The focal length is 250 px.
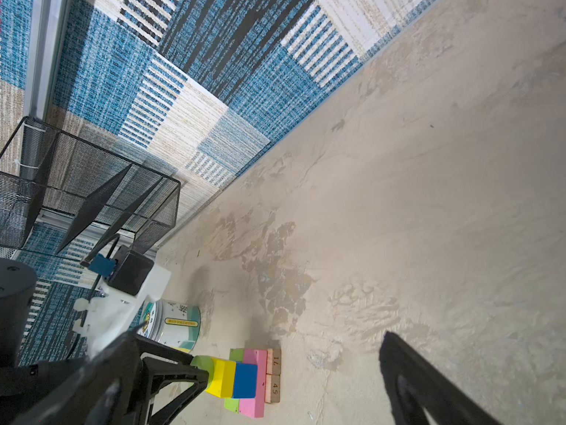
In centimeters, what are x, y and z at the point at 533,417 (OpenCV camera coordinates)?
(14.6, 11.2, 16.4)

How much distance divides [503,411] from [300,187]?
287 millimetres

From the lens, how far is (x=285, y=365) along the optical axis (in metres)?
0.297

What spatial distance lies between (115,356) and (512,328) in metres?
0.232

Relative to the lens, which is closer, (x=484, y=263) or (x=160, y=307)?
(x=484, y=263)

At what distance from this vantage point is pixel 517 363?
17.6cm

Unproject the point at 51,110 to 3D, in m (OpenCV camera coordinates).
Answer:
(-0.448, -0.185, 0.435)

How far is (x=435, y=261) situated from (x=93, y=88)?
572 mm

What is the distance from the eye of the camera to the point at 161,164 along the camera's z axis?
1.877 feet

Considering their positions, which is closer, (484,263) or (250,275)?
(484,263)

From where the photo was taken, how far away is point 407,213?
0.259 m

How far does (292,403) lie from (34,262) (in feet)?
2.646

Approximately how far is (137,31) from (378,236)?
0.438 m

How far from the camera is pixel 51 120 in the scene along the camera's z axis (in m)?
0.449

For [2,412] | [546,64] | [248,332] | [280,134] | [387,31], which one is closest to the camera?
[2,412]

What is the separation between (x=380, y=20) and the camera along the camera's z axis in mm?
372

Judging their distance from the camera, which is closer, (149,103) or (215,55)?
(215,55)

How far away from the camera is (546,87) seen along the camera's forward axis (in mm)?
217

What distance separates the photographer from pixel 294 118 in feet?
1.616

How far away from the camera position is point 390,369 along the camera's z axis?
0.093 metres

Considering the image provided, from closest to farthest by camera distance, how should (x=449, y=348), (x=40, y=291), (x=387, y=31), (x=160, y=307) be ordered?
(x=449, y=348), (x=387, y=31), (x=160, y=307), (x=40, y=291)

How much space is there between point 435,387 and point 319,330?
0.731 feet

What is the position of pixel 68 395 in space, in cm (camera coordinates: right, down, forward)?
(-5.5, 4.4, 6.0)
